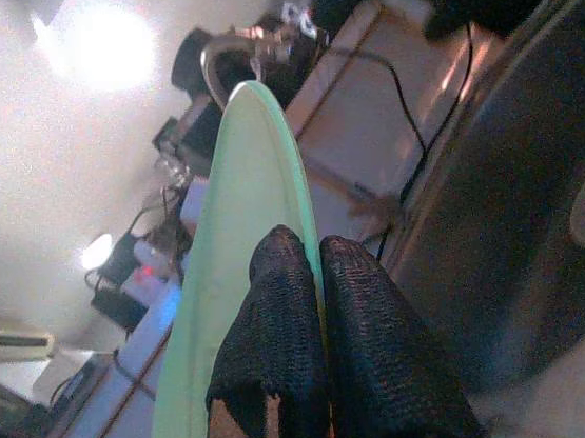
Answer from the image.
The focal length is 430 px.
> how far is the point at [221, 273] from the point at [209, 261] in real life
I need it in millimetres.
16
> Between the point at [186, 224] and the point at [368, 279], which is at greater depth?
point at [186, 224]
> Estimate the true distance between the point at [212, 257] and the point at [368, 279]. I need it in millimetres.
153
> Distance of the point at [209, 261] from the lens (millimetres)?
221
> Compare the point at [572, 6] with the point at [212, 257]: which one is closer to the camera?
point at [212, 257]
> What distance is the point at [194, 299] from the camera at (millimetres)?
228
> Tell me the distance between the camera and the point at [221, 273]. I need it in millimetres.
209
